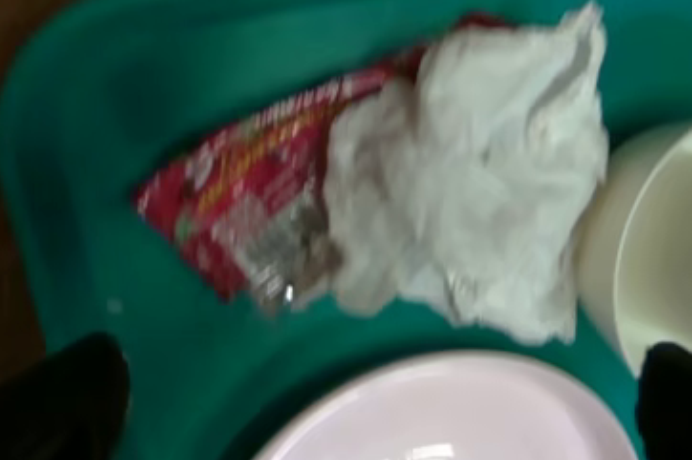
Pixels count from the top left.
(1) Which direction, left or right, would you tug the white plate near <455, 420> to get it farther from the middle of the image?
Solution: Right.
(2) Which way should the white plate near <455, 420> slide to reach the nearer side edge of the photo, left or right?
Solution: Right.
